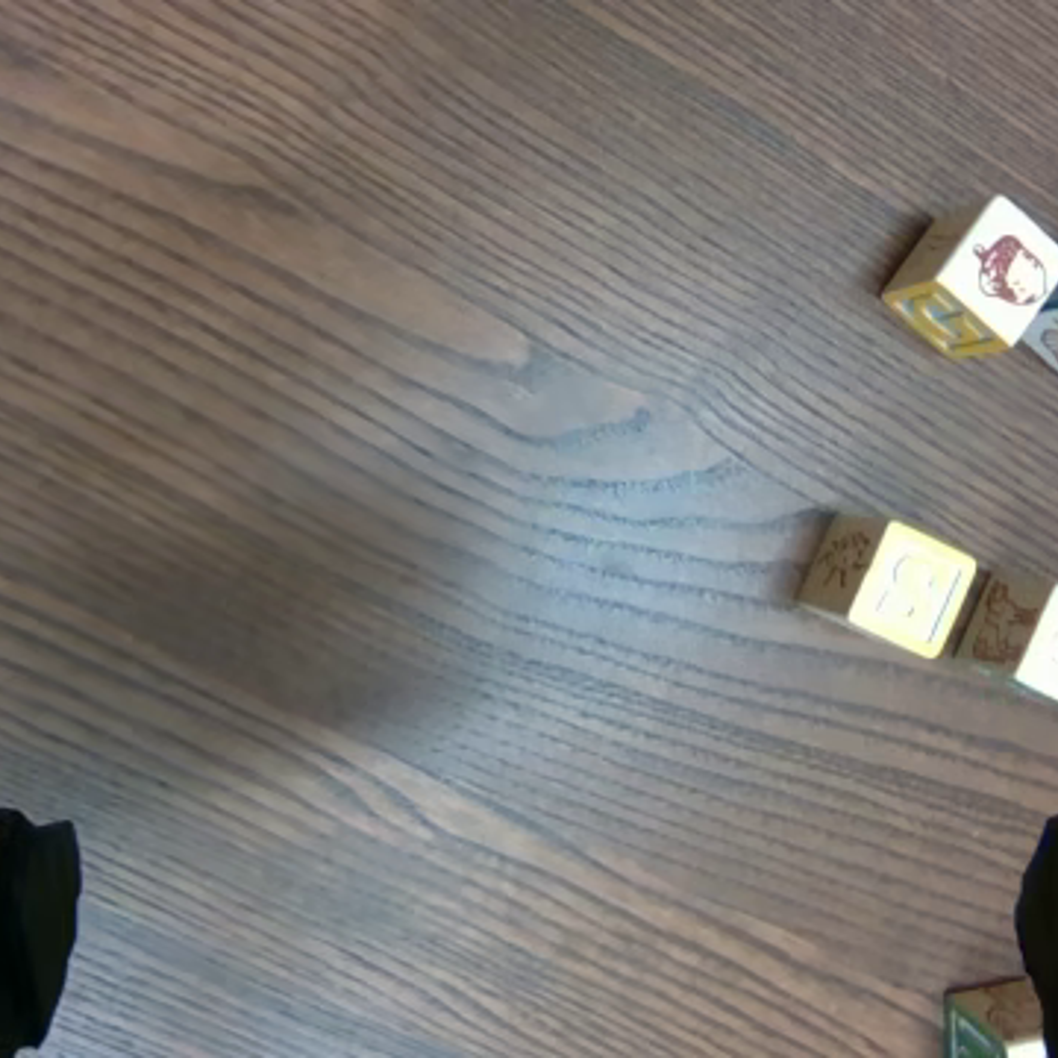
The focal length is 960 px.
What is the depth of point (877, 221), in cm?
28.7
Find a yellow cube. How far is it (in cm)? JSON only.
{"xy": [891, 577], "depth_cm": 26.0}
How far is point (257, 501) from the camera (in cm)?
26.0
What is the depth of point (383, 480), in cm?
26.6
